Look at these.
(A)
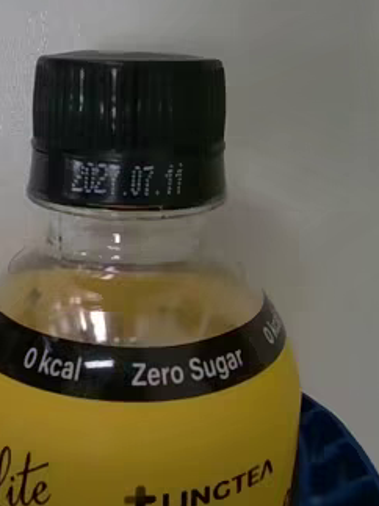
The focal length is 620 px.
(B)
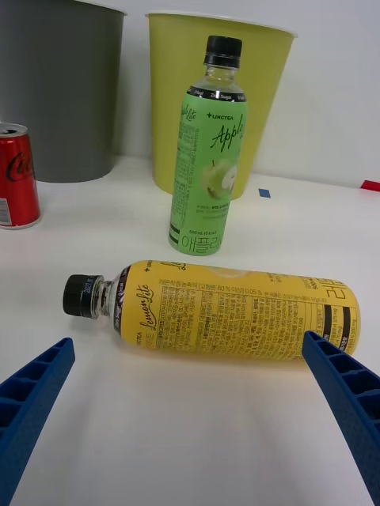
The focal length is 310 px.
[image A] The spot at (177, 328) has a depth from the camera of 4 inches.
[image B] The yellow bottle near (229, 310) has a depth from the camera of 8 inches.
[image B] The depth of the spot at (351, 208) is 21 inches.
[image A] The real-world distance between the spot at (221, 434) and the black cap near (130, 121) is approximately 2 inches.
